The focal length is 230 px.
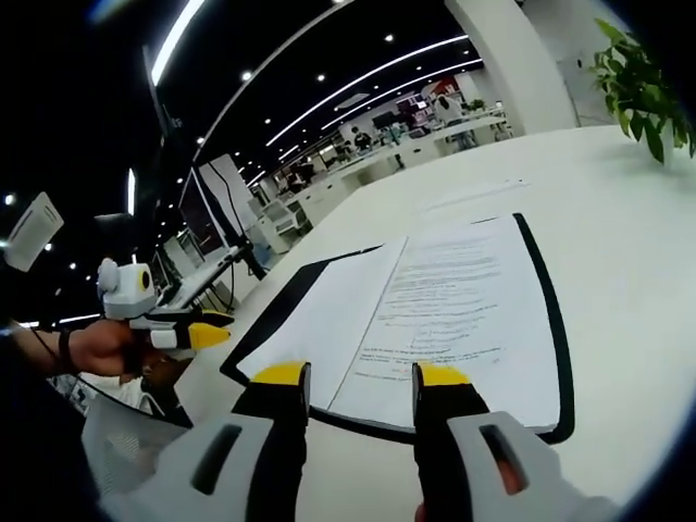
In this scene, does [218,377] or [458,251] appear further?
[218,377]

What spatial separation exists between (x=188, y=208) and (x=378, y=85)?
630.5 cm

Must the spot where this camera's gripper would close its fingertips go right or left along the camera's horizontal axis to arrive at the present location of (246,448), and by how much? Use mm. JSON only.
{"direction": "left", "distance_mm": 34}

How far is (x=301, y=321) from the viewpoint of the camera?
1.133ft

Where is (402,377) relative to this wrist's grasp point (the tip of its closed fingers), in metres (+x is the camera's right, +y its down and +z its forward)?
(0.035, 0.033, 0.050)

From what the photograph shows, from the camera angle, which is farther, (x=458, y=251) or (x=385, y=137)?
(x=385, y=137)

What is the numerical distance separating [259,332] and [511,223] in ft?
1.510

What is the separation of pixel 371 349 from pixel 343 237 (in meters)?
0.411

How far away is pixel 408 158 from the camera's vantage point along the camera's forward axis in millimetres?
2156

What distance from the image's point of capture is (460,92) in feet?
15.656

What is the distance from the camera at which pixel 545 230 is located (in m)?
0.233

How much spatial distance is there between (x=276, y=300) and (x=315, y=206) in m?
2.575

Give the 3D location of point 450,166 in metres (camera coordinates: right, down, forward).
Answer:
(0.337, -0.356, 0.721)

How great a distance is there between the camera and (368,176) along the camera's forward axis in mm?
3372

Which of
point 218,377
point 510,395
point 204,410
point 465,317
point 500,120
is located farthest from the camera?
point 500,120

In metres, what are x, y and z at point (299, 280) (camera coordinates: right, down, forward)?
(-0.127, 0.030, 0.501)

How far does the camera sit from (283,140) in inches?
197.03

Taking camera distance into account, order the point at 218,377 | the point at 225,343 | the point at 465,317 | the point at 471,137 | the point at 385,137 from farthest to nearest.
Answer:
1. the point at 385,137
2. the point at 471,137
3. the point at 225,343
4. the point at 218,377
5. the point at 465,317

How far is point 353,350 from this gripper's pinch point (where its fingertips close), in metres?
0.112

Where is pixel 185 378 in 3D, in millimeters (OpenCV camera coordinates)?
(-399, 262, 376)

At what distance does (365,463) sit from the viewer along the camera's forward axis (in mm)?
130

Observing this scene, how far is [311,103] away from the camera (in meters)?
4.204

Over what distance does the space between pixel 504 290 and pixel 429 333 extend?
87 mm

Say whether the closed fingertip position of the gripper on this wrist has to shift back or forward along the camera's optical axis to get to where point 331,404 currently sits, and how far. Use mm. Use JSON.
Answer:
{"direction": "forward", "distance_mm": 60}

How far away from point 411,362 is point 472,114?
17.151 feet

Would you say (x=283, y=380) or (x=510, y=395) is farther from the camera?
(x=510, y=395)

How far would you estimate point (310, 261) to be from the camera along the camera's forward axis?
56.7cm
